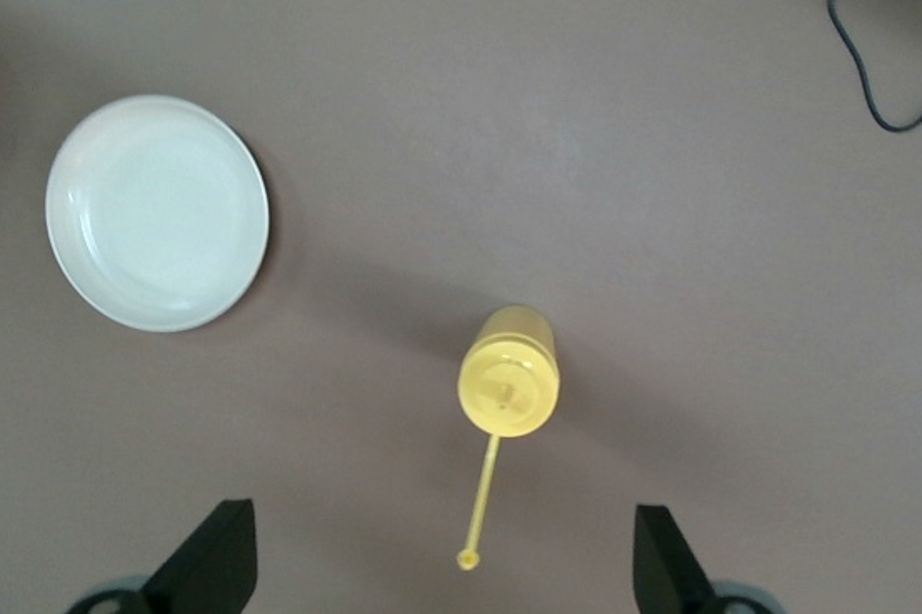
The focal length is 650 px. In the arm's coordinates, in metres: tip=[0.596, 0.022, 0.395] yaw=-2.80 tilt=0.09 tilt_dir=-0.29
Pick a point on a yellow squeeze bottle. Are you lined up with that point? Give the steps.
Yellow squeeze bottle: at (509, 374)
Where the gripper would land: (497, 357)
Gap right in the image ≈ 0.007 m
Gap up in the image ≈ -0.009 m
Image right, in the arm's axes = (cos(yaw), sin(yaw)) = (cos(-2.80), sin(-2.80)) = (-0.942, -0.335)
Image up, in the arm's axes = (-sin(yaw), cos(yaw)) = (0.335, -0.942)
Move = gap right * image right + gap up * image up = 0.007 * (-0.942, -0.335) + (-0.009) * (0.335, -0.942) = (-0.010, 0.006) m
New position = tip + move = (0.596, 0.022) + (-0.010, 0.006) = (0.586, 0.028) m
Distance to move = sqrt((-0.010)^2 + 0.006^2) = 0.012 m
Lined up (within 0.02 m)? 0.012 < 0.02, so yes
